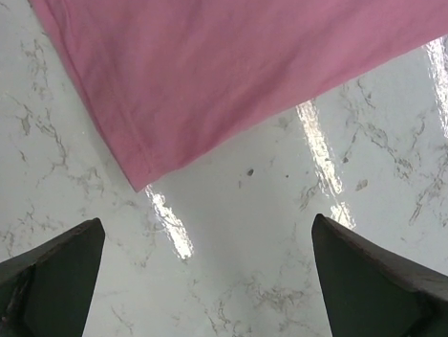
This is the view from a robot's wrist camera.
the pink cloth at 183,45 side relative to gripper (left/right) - left
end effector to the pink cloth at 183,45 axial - 0.142 metres
